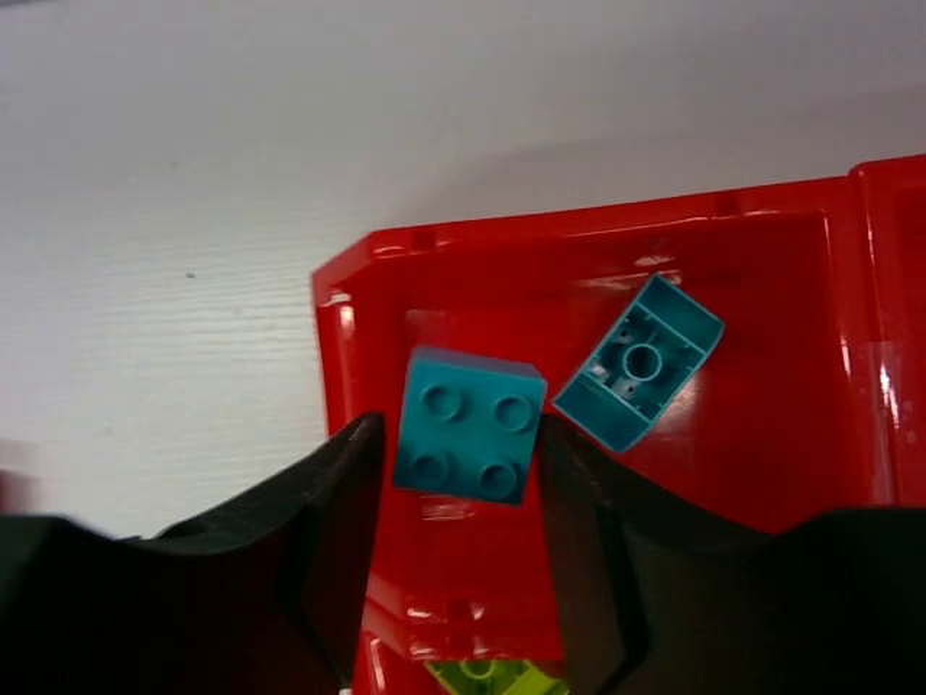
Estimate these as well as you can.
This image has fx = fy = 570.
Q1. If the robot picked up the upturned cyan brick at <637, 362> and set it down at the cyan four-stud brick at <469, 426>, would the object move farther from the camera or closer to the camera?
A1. Closer.

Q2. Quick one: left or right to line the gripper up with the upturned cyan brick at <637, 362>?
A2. Right.

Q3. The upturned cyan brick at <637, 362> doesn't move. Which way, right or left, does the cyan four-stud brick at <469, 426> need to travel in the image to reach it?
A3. Right.

